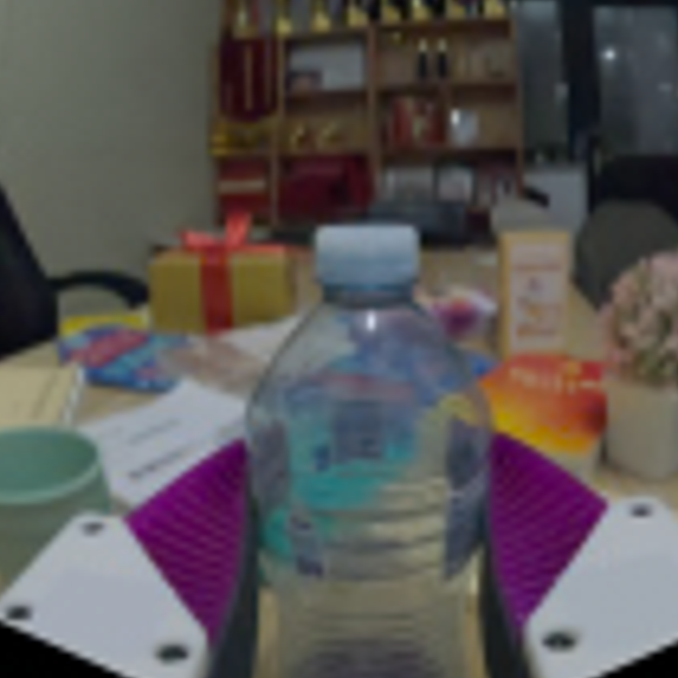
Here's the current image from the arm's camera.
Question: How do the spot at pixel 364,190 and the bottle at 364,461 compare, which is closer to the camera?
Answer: the bottle at 364,461

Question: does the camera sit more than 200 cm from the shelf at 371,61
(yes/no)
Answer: yes

